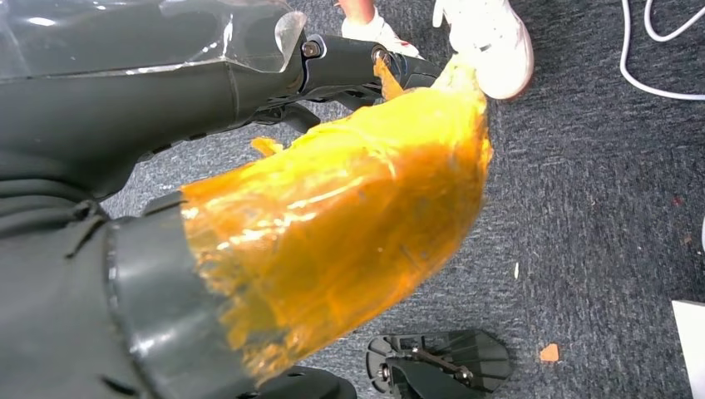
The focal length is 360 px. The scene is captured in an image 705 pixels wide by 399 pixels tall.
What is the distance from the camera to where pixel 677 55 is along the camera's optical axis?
0.585m

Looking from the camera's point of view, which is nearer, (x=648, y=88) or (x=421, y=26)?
(x=648, y=88)

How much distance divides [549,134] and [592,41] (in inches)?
7.35

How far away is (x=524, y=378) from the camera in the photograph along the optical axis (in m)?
0.596

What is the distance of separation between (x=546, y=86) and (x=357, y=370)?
2.162 feet

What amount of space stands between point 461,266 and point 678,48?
1.670 ft

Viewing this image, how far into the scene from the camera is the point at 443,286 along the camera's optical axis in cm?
67.8

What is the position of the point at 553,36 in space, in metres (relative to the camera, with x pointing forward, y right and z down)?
(0.674, 0.378, -0.315)

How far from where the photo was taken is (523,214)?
25.28 inches

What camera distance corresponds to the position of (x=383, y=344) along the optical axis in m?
0.697

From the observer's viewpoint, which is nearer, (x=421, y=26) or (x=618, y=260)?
(x=618, y=260)

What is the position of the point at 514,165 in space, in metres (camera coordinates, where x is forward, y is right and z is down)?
(0.663, 0.297, -0.069)

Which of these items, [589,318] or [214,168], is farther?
[214,168]

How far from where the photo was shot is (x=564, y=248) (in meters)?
0.605

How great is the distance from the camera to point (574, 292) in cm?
58.7

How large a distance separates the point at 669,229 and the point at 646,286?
96mm

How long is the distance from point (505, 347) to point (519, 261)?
0.491 ft

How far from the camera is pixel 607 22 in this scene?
0.639 meters

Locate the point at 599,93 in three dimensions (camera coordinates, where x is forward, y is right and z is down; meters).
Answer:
(0.624, 0.432, -0.192)

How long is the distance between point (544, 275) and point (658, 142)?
28.0cm

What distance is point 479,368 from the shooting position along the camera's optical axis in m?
0.613
